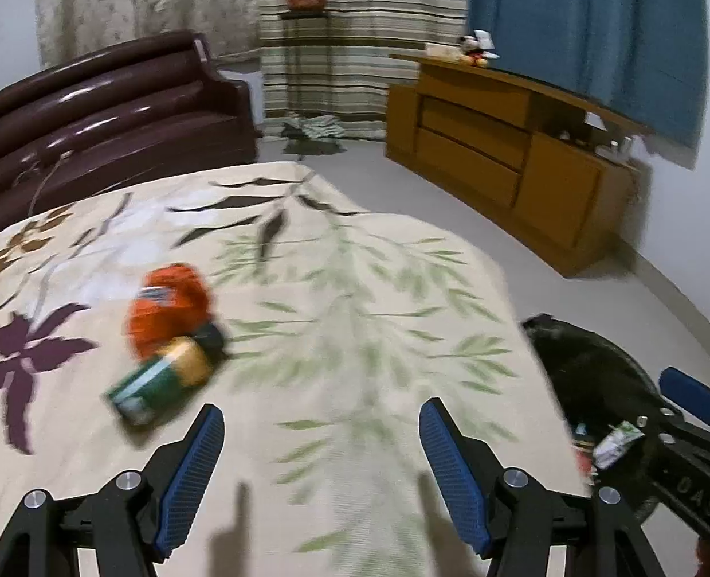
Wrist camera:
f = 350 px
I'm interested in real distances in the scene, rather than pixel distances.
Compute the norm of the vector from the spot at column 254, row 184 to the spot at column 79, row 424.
The distance of the spot at column 254, row 184 from the spot at column 79, row 424 is about 305 millimetres.
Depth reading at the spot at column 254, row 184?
The camera depth at the spot at column 254, row 184 is 370 millimetres.
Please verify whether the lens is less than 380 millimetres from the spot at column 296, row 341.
yes
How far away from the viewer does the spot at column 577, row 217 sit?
The distance between the lens and the spot at column 577, row 217 is 1117 millimetres.
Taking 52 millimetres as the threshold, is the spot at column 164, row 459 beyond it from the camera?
yes
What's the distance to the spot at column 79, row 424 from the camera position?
The camera is separated from the spot at column 79, row 424 by 129 millimetres.
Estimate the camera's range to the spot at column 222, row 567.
The camera is separated from the spot at column 222, row 567 by 94 millimetres.
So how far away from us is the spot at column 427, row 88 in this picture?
Along the camera's viewing axis, the spot at column 427, row 88 is 1530 millimetres out.
